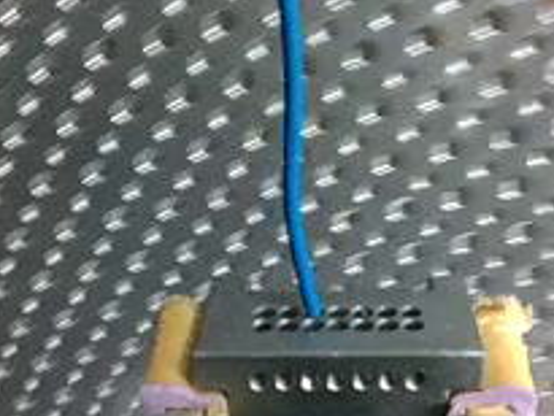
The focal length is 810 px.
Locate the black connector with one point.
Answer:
(336,355)

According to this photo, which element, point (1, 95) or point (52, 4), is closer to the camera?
point (52, 4)

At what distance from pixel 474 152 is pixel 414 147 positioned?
0.020 metres

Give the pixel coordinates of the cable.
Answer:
(287, 93)

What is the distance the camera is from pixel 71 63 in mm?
266

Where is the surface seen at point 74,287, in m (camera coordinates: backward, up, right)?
(-0.322, -0.031, -0.078)

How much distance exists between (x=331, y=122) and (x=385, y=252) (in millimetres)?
57

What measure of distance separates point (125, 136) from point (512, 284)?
0.150m

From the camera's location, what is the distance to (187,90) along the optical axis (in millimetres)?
269

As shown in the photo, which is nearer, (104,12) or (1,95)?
(104,12)

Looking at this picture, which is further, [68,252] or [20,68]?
[68,252]

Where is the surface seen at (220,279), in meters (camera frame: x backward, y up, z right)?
(-0.311, -0.027, -0.022)

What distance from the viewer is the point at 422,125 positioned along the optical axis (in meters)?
0.267

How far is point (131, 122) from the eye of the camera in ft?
0.906

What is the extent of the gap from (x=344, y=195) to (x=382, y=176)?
0.015 m

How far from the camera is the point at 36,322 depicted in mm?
334

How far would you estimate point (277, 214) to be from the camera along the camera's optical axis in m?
0.291

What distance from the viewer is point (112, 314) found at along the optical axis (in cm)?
33.1

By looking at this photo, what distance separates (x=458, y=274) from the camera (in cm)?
29.8
